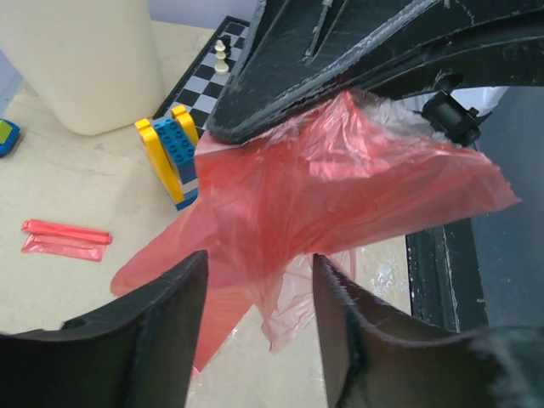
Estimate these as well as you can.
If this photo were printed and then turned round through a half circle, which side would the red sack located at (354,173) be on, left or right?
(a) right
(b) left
(b) left
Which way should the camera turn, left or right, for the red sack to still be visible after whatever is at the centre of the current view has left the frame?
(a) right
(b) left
(a) right
